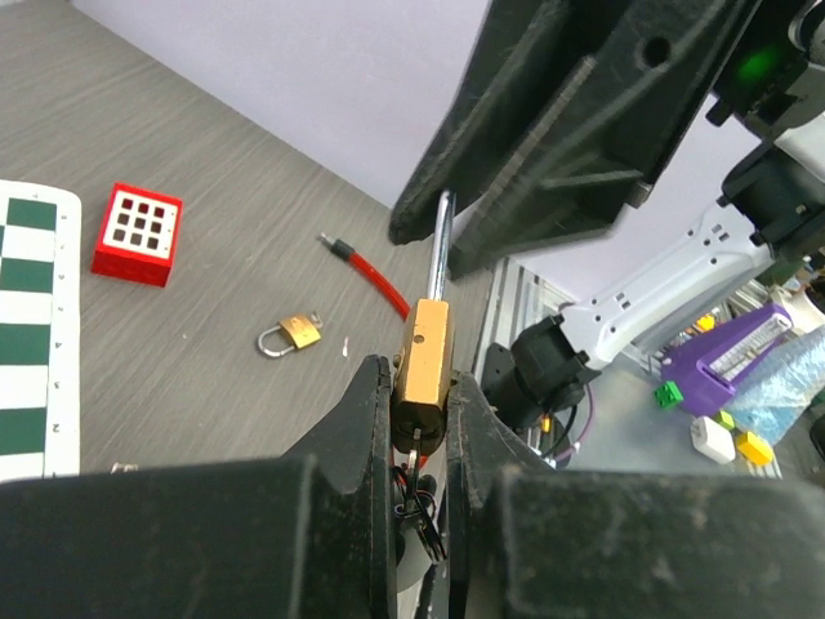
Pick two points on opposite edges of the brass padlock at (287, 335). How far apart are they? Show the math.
Actual size ≈ 7.5 cm
Edge pixels: (258, 347), (321, 322)
Apparent size = sqrt((321 - 258)^2 + (347 - 322)^2) = 68 px
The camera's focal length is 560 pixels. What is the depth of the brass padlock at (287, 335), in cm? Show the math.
Distance = focal length * actual size / apparent size = 560 * 7.5 / 68 = 61.8 cm
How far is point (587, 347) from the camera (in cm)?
55.3
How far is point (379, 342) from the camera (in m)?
0.65
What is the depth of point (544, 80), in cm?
16.9
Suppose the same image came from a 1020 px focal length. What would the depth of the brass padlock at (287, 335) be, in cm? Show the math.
Distance = focal length * actual size / apparent size = 1020 * 7.5 / 68 = 112.5 cm
